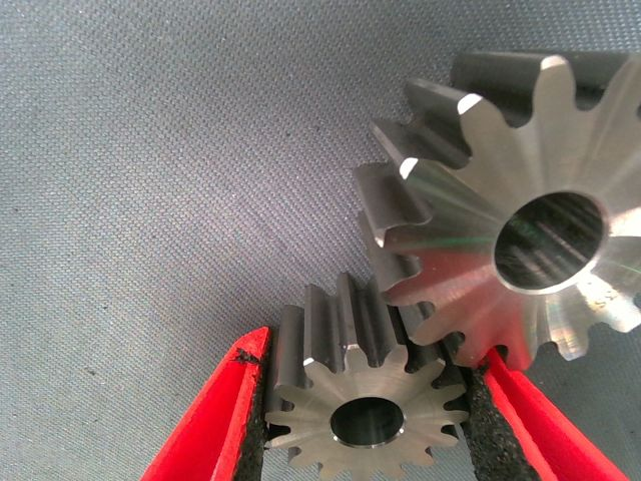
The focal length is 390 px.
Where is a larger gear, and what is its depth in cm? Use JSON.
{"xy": [502, 217], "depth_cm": 5.2}
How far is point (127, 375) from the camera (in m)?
0.102
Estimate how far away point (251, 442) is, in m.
0.068
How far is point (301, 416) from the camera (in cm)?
7.6
